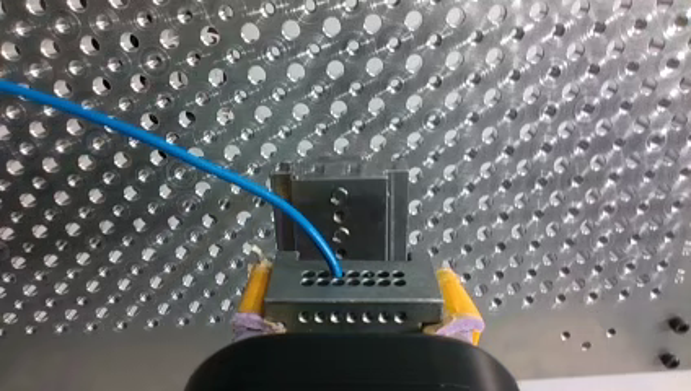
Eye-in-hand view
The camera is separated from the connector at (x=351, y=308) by 6 in.
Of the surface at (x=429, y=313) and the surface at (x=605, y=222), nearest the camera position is the surface at (x=429, y=313).
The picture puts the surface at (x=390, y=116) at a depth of 10 in.
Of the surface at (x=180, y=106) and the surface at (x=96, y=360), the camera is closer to the surface at (x=180, y=106).
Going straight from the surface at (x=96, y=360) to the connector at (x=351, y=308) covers 10 in.
